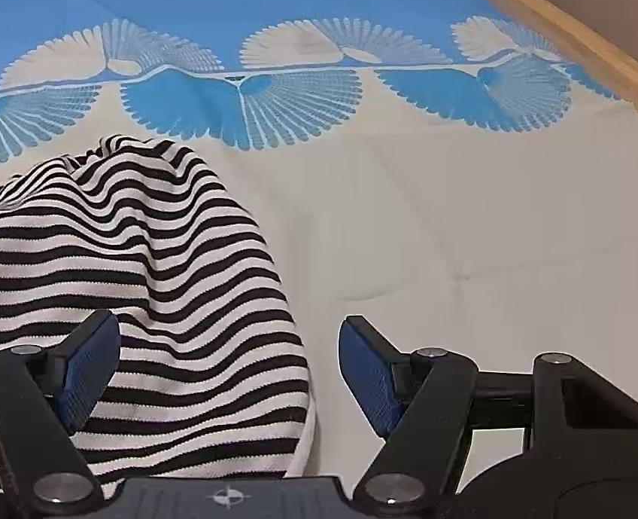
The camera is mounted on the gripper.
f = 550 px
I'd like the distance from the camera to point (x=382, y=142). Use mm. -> Close to 526 millimeters.
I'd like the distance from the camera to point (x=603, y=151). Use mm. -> Close to 551 millimeters.
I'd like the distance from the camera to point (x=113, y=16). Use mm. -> Close to 704 millimeters.
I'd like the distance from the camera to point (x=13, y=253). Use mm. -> Close to 285 millimeters.
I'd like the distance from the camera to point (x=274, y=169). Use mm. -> Close to 475 millimeters.
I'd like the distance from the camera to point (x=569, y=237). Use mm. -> Close to 445 millimeters.
